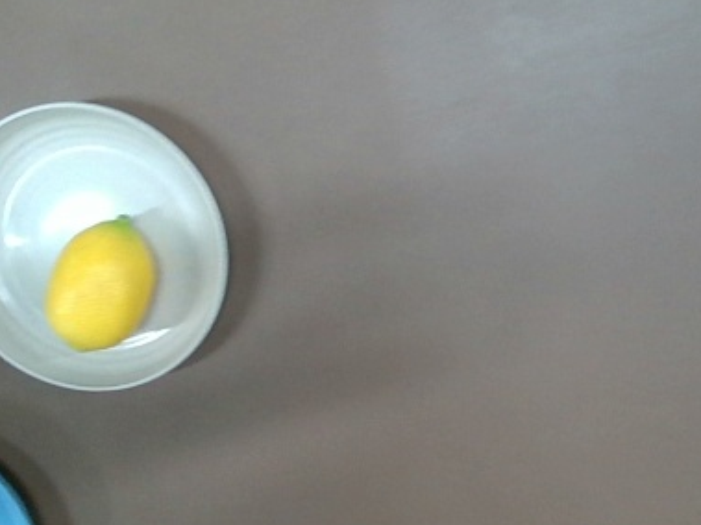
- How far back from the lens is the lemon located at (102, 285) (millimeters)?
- 460 millimeters.
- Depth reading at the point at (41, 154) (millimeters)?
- That's 510 millimeters.
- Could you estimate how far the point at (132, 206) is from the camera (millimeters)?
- 512 millimeters, roughly.
